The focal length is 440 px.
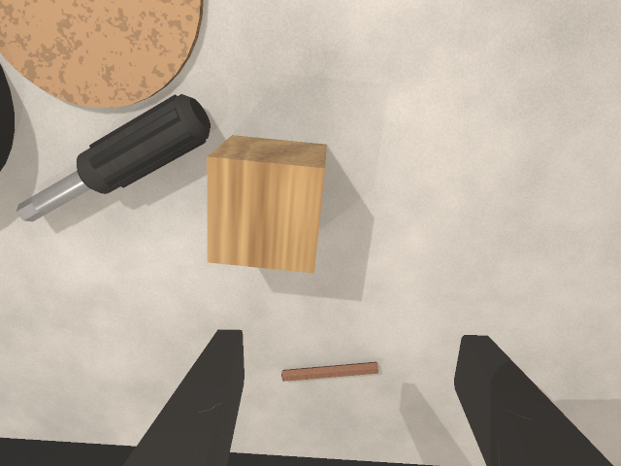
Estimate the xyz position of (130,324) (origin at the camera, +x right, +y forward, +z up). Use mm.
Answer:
(-95, 231, -49)

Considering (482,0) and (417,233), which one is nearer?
(482,0)

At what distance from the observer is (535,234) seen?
0.659ft

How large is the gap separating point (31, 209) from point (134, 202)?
42 mm

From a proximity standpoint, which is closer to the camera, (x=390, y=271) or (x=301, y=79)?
(x=301, y=79)

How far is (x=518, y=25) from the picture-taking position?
0.17 m

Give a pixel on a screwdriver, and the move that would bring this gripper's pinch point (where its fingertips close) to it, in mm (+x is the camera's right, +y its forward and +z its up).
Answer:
(127, 153), offset (-82, 75, 60)

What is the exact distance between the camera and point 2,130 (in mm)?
186

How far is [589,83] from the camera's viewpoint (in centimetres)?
17.5

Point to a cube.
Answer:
(265, 203)

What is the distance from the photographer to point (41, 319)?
23.3 centimetres

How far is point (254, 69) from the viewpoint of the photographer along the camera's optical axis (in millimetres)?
179

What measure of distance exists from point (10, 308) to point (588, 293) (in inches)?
11.57

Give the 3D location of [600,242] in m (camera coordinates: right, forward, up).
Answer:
(0.133, 0.201, -0.004)

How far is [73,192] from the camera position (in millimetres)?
188

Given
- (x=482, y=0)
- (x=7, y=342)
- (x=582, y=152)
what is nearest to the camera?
(x=482, y=0)

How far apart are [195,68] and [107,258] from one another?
0.10 m

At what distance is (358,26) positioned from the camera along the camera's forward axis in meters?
0.17

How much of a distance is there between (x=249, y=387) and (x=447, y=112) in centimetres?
17.6
